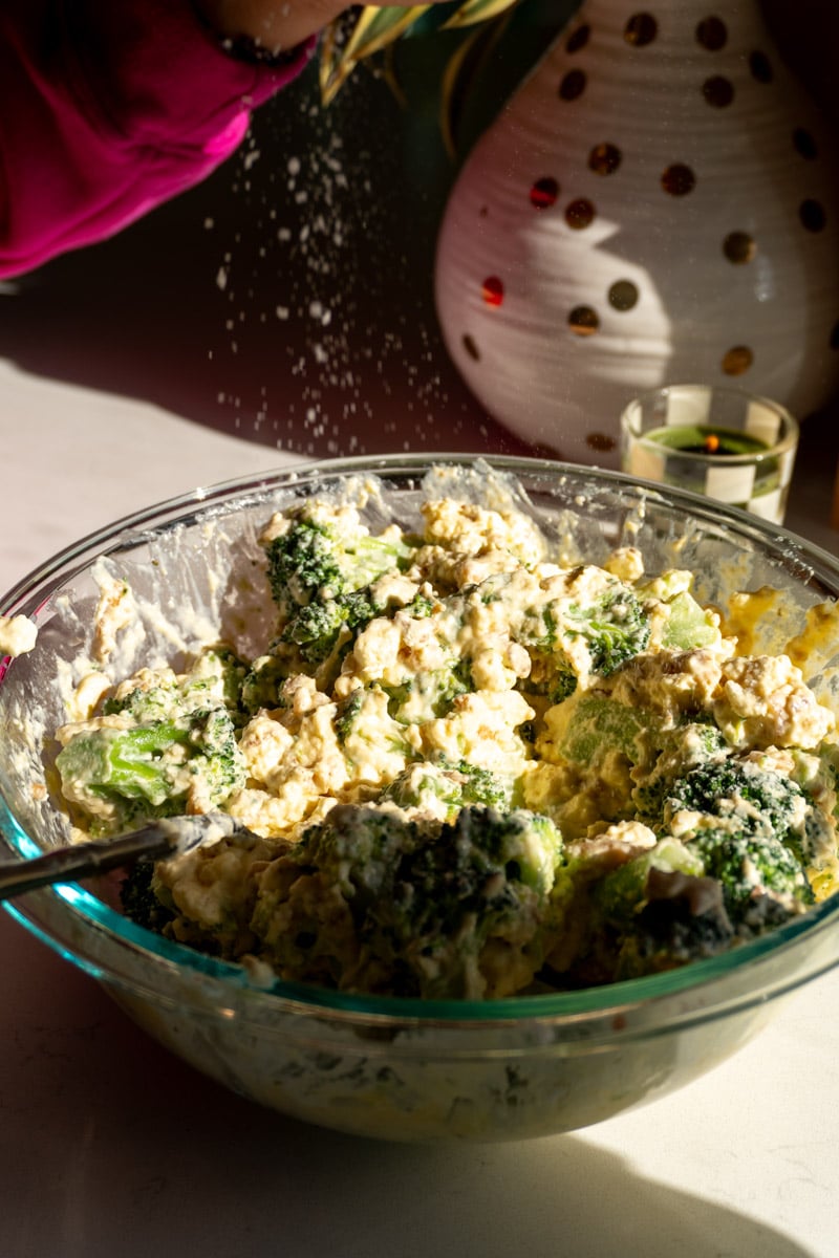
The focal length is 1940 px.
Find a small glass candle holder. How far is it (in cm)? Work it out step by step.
Pixel: (713, 446)
Edge pixels: (620, 419), (792, 468)
Apparent size = sqrt((792 - 620)^2 + (468 - 419)^2) = 179 px
Physical size ≈ 5.7 cm
Distance from the camera = focal length * physical size / apparent size = 1940 * 5.7 / 179 = 61.8 cm
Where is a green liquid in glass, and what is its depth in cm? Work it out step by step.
Pixel: (706, 439)
Edge pixels: (644, 434), (768, 447)
Apparent size = sqrt((768 - 644)^2 + (447 - 434)^2) = 125 px
Physical size ≈ 4.0 cm
Distance from the camera = focal length * physical size / apparent size = 1940 * 4.0 / 125 = 62.1 cm
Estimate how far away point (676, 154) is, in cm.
63.1
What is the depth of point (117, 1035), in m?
0.460
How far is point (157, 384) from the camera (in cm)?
76.5
